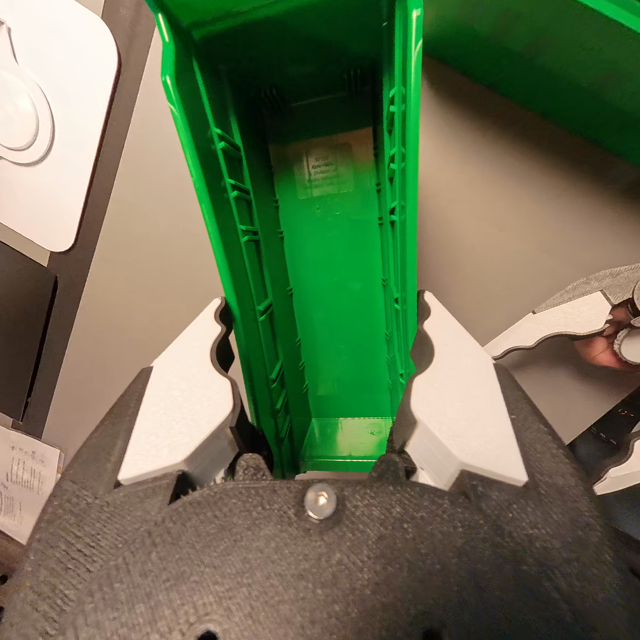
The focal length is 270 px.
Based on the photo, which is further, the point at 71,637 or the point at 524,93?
the point at 524,93

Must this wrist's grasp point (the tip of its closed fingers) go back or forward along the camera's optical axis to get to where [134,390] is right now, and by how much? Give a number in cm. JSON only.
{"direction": "back", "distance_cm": 7.4}

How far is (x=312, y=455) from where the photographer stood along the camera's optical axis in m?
0.220

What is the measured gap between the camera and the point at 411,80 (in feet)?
0.333

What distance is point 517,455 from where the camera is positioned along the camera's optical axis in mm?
62

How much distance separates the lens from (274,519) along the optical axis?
0.157ft

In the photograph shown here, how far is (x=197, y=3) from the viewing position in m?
0.110

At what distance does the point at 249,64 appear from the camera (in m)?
0.142

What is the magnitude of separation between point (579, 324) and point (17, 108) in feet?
1.711

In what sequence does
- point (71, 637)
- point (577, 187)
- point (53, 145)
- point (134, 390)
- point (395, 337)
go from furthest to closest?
point (53, 145)
point (577, 187)
point (395, 337)
point (134, 390)
point (71, 637)

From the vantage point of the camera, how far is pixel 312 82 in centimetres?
16.0

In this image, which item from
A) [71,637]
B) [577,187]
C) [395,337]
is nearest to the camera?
[71,637]

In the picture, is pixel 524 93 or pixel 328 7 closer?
pixel 328 7

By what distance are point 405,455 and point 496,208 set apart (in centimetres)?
25.7

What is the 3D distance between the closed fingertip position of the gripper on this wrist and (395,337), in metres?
0.058

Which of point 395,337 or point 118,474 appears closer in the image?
point 118,474

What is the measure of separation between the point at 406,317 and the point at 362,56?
14.4 cm

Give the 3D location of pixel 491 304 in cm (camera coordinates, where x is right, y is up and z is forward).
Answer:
(17.1, 1.5, 26.7)

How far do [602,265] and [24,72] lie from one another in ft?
1.839

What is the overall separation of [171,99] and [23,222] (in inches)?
12.80

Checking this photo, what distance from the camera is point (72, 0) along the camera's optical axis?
0.755ft

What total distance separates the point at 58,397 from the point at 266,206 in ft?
1.374

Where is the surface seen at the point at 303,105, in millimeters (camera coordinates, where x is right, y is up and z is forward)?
(-11, 139, 175)

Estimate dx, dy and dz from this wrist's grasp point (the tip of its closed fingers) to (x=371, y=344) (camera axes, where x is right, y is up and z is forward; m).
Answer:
(0.041, -0.036, 0.063)

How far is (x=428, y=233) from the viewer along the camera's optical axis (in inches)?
10.05

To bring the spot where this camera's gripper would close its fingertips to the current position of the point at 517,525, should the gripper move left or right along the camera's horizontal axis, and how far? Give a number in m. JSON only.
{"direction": "right", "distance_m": 0.037}

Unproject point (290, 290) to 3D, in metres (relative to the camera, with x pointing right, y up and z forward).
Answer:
(-0.023, 0.023, 0.208)
